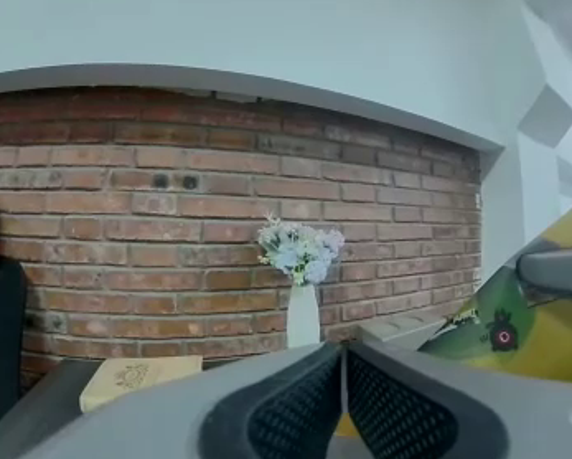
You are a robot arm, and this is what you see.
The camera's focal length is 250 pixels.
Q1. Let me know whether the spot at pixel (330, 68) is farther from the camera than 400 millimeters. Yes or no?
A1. Yes.

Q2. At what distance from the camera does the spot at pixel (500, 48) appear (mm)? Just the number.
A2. 624

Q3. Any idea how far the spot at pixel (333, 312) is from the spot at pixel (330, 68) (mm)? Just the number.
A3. 655

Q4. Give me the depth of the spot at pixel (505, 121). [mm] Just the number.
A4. 677

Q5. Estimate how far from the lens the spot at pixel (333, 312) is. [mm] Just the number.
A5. 687

